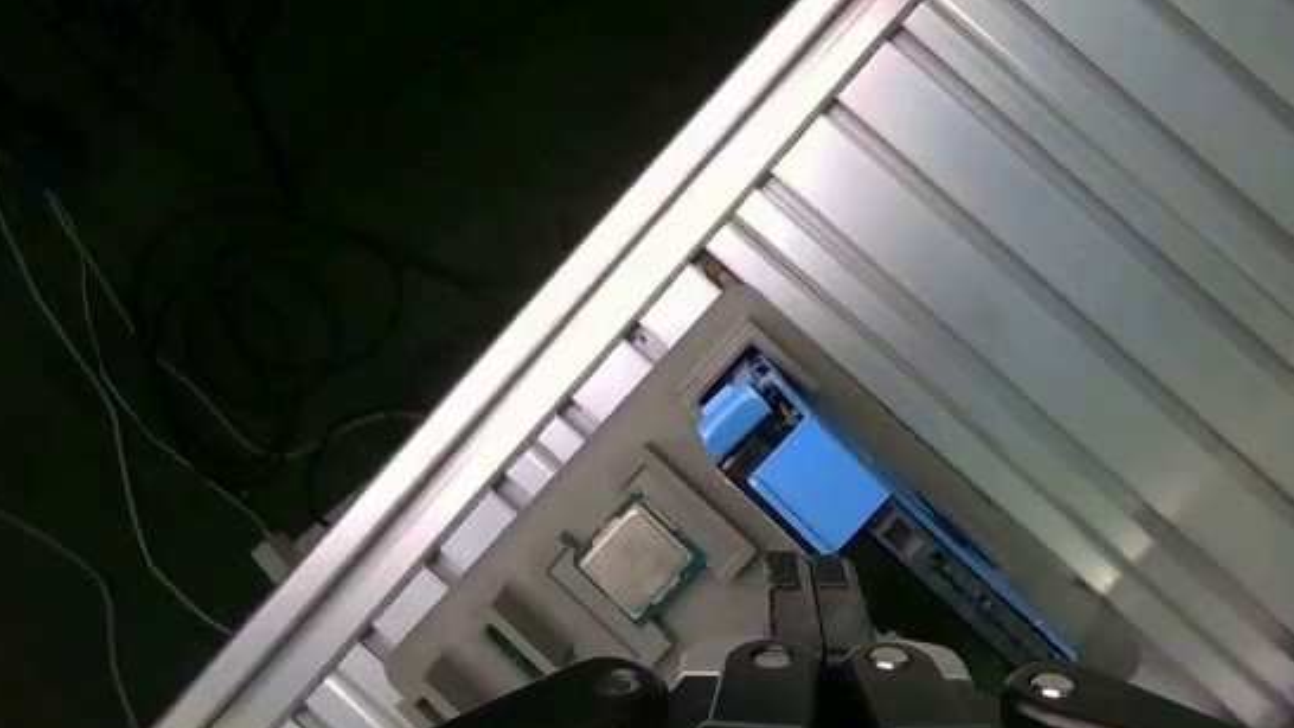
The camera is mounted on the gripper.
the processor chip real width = 36 millimetres
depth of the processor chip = 349 millimetres
